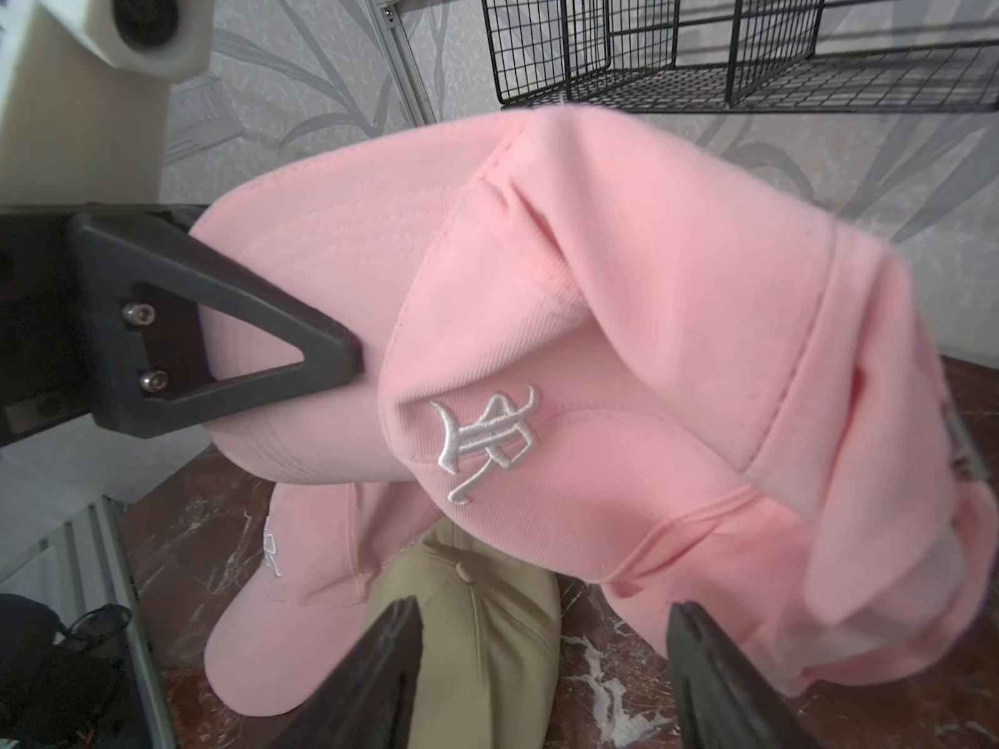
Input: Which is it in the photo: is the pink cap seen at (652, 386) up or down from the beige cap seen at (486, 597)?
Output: up
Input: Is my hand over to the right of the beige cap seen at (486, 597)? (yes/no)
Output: Yes.
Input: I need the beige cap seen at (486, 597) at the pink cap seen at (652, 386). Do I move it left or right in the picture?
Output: right
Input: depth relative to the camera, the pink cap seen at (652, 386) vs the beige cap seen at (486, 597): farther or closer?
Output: closer
